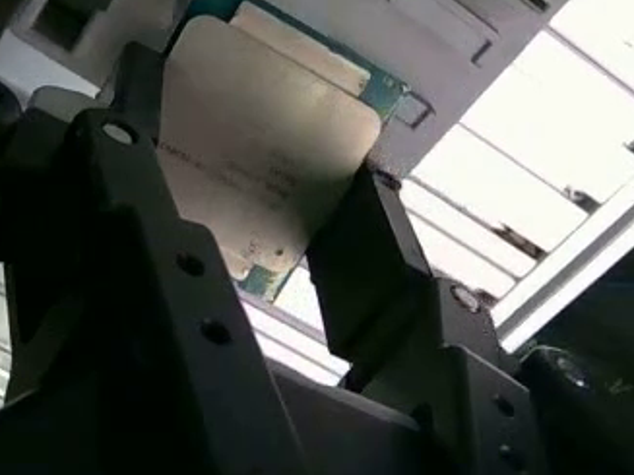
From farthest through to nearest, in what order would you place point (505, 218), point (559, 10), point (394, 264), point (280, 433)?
point (505, 218), point (559, 10), point (394, 264), point (280, 433)

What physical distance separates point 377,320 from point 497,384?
31 millimetres

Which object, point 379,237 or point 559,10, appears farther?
point 559,10

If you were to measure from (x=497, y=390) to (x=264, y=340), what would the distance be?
38.4 cm

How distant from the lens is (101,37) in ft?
1.101

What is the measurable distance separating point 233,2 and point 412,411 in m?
0.079

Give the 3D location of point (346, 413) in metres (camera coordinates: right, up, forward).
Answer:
(0.003, -0.020, 0.090)

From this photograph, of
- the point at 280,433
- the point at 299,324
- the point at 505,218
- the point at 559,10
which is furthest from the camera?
the point at 299,324

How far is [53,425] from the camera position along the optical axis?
0.069m

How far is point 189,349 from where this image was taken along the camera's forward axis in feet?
0.239

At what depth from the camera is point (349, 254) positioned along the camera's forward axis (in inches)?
5.60

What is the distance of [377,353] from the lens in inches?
4.95

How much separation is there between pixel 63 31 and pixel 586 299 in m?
1.339

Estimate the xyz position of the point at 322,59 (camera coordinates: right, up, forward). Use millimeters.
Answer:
(1, 33, 141)

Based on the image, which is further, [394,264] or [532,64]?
[532,64]

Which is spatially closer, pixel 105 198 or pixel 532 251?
pixel 105 198

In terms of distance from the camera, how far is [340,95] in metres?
0.142

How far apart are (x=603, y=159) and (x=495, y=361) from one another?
0.349 metres

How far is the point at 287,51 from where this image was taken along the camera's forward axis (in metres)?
0.139

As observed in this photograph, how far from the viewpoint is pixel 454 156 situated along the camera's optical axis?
421mm

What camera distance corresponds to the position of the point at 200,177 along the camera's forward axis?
0.144m

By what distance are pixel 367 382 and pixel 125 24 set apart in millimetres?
280

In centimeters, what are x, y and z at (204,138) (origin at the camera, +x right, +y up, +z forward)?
(-2.1, 1.8, 14.1)
